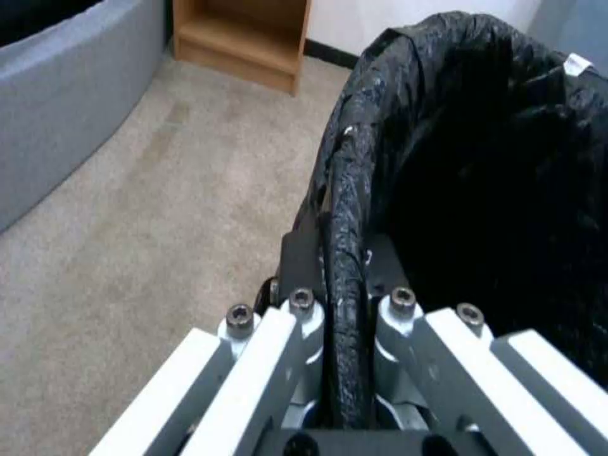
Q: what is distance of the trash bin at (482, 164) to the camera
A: 0.194m
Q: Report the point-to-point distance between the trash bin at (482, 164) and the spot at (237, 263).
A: 0.460m
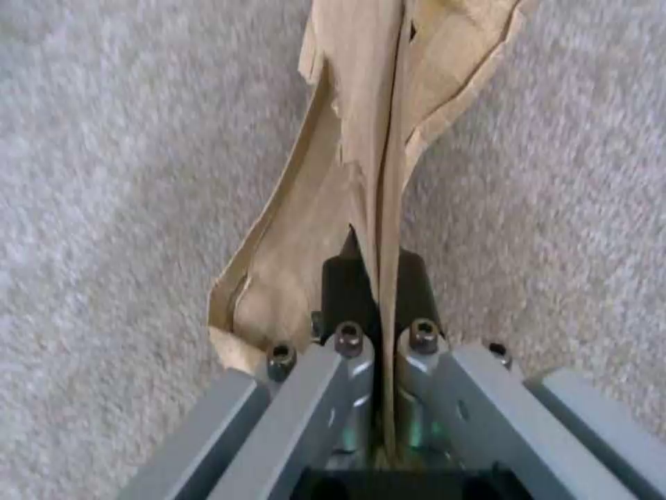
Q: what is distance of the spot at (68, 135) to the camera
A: 0.157m
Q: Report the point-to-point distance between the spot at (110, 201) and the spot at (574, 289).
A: 0.211m
